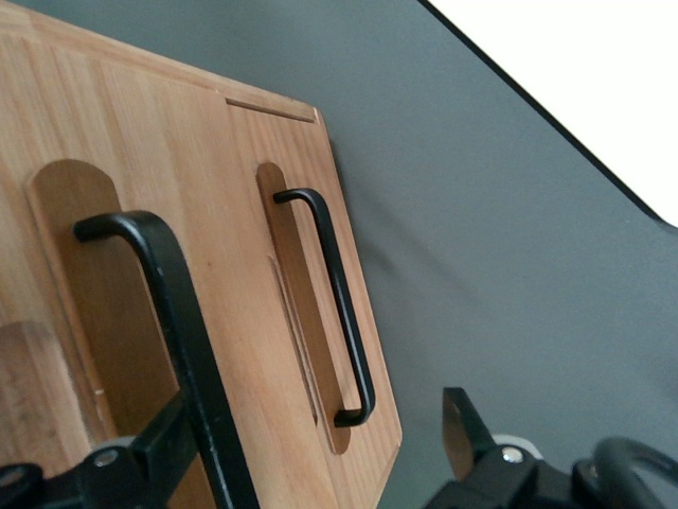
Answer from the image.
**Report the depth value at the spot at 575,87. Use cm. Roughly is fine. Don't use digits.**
thirty-one centimetres

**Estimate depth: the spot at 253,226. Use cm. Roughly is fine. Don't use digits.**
twenty-five centimetres

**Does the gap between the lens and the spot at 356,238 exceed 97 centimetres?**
no

